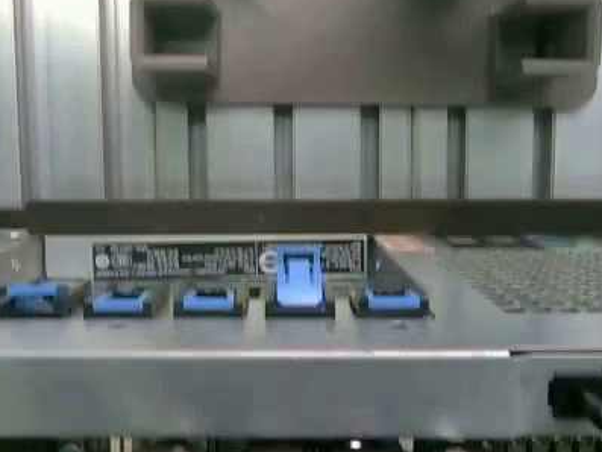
**Along the optical axis, what's the offset from the spot at pixel [116, 340] to the spot at pixel [467, 260] in inches?**
3.4

**Who's farther from the camera here, the spot at pixel [194, 205] or the spot at pixel [495, 398]?**
spot at pixel [194, 205]

**the depth at the spot at pixel [213, 14] in inches?**
9.4

**Guess how far the spot at pixel [140, 396] is from the lens. Answer in inches.**
4.4

**Please report the distance between the lens and the spot at pixel [193, 340]. Answer in inches.**
4.7

